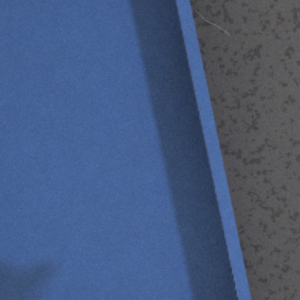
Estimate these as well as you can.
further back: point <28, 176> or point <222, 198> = Point <28, 176>
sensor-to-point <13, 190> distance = 9.9 inches
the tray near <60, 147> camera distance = 9.7 inches
